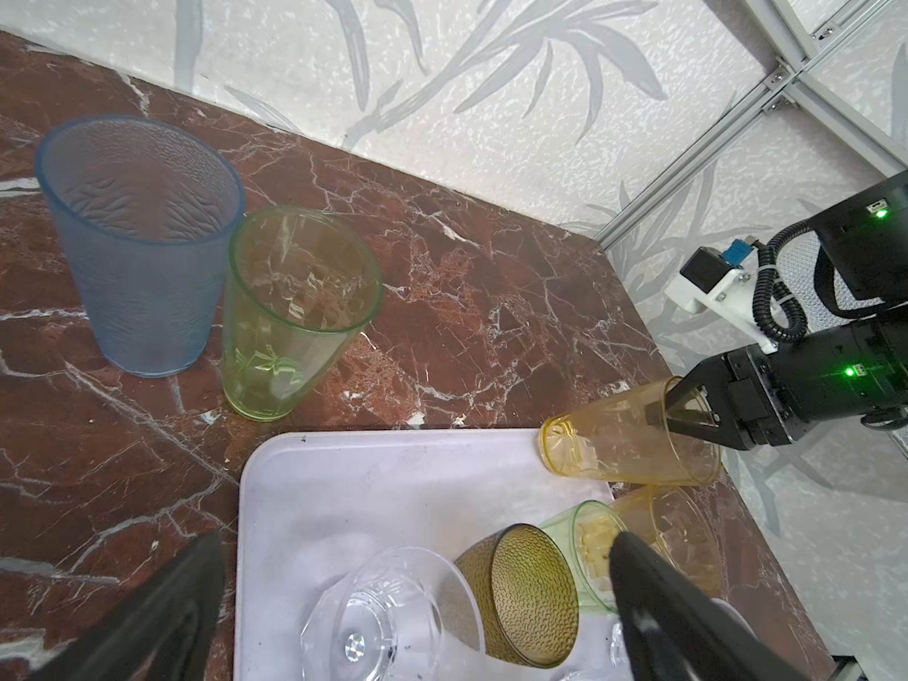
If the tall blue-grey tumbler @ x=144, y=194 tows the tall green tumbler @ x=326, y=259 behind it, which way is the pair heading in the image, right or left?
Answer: Left
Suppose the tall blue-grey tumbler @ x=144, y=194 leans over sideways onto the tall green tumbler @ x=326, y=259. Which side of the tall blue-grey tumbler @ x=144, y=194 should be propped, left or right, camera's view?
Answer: Right
